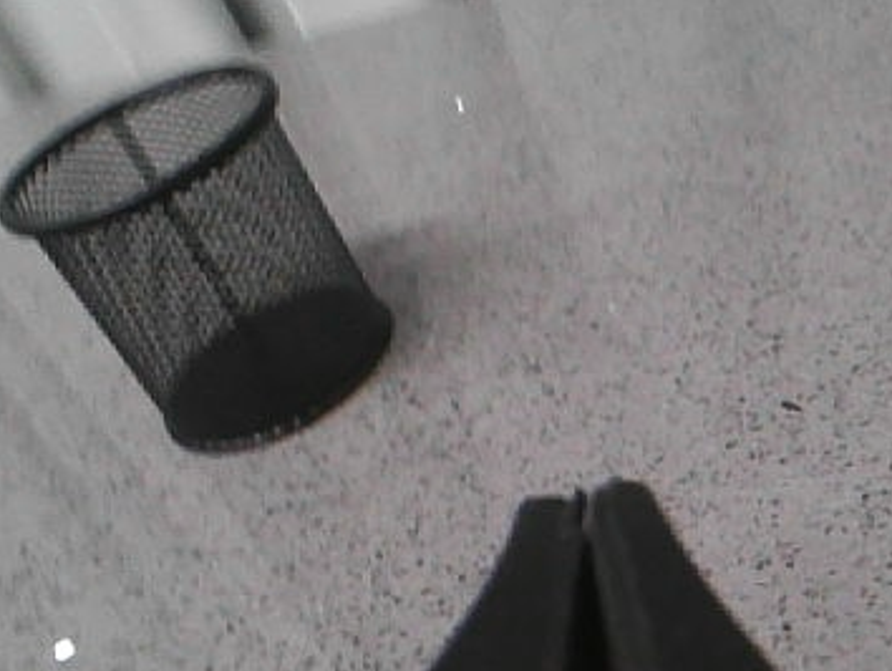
[request] How much distance separates the camera from the bucket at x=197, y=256?
(A) 1514 millimeters
(B) 356 millimeters
(C) 734 millimeters
[reply] (B)
[request] Side of the bucket with respect to the end effector: left or right?
(A) right
(B) left
[reply] (B)
